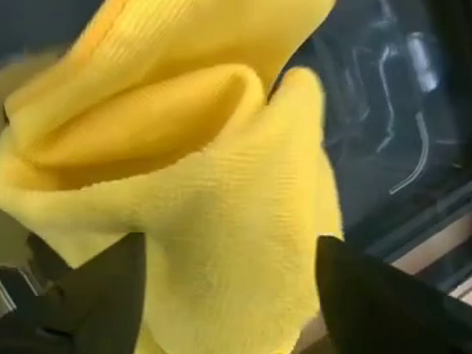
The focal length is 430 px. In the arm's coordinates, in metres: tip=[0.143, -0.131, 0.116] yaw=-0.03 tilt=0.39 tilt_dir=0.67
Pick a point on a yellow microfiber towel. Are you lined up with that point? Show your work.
Yellow microfiber towel: pixel (193, 163)
Spot straight below the gripper: (237, 248)
Offset right in the image ≈ -0.015 m
Offset up in the image ≈ 0.023 m
Image right, in the arm's axes = (cos(yaw), sin(yaw)) = (cos(-0.03), sin(-0.03)) = (1.000, -0.030)
Image up, in the arm's axes = (-sin(yaw), cos(yaw)) = (0.030, 1.000)
Move = offset right × image right + offset up × image up = -0.015 × (1.000, -0.030) + 0.023 × (0.030, 1.000) = (-0.014, 0.023) m
New position = tip + move = (0.143, -0.131) + (-0.014, 0.023) = (0.129, -0.108) m
Length of the move = √((-0.014)² + 0.023²) = 0.027 m
Lined up (within 0.02 m)? 0.027 ≥ 0.02, so no
